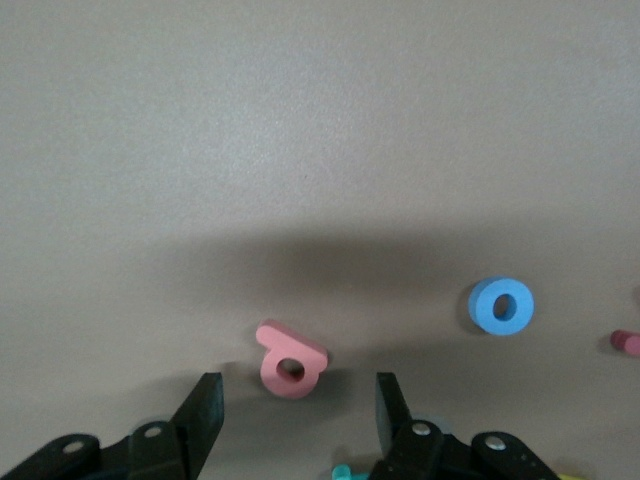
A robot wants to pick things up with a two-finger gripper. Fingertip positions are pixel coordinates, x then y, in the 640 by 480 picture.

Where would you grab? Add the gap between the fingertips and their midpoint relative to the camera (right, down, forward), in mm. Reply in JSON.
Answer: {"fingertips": [[468, 349], [525, 255]], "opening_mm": 47, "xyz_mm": [74, 25, 164]}

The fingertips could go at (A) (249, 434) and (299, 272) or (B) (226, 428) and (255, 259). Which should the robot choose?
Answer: A

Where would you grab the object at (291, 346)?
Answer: [[255, 404], [312, 311]]

